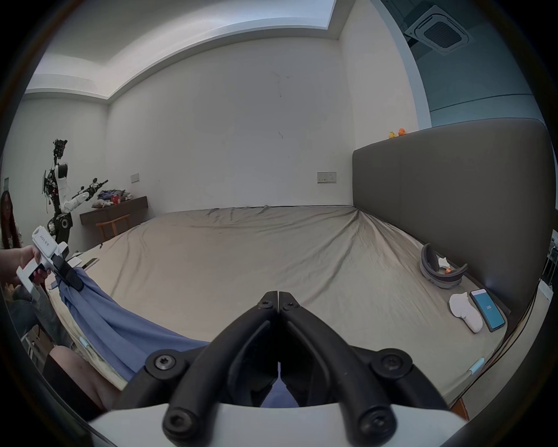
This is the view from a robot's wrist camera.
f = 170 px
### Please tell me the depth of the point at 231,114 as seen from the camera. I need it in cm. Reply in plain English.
The point at 231,114 is at a depth of 126.3 centimeters.

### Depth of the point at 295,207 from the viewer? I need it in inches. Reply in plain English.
Looking through the camera, the point at 295,207 is about 53.5 inches away.

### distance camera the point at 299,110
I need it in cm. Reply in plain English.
The point at 299,110 lies at roughly 122.5 centimeters from the camera.

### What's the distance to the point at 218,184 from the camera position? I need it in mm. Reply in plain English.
The estimated depth of the point at 218,184 from the camera is 1460 millimeters.

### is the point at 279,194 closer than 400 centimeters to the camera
Yes.

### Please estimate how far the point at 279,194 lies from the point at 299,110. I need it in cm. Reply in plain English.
The distance separating the point at 279,194 and the point at 299,110 is roughly 79.1 centimeters.

